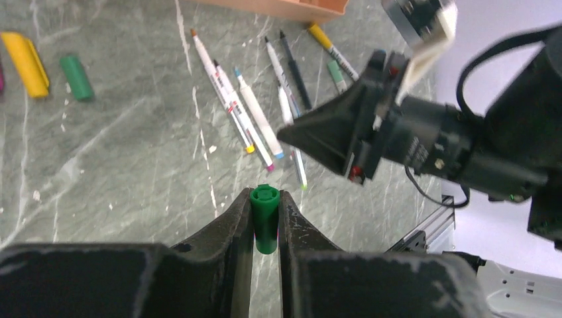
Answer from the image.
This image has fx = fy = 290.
1. depth of the surface at column 100, row 119
[centimetres]
about 23.0 centimeters
2. How far does the camera sit from the surface at column 107, row 210? [centimetres]
about 23.5 centimeters
3. quick q: the surface at column 223, row 85 farther from cam than the surface at column 525, row 137? Return a boolean.
true
